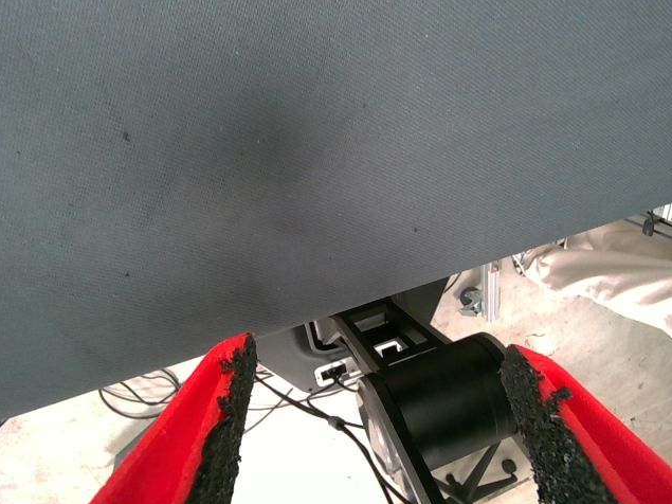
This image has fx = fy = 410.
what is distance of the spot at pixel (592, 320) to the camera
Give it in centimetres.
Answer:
162.8 cm.
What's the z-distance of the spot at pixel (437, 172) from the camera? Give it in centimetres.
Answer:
15.9 cm.
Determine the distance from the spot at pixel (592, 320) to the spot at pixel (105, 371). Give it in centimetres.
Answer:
186.7 cm.
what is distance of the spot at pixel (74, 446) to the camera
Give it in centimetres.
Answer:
121.5 cm.
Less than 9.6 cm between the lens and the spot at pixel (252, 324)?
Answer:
No.
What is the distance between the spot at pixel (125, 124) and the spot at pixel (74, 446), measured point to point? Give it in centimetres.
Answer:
144.4 cm.
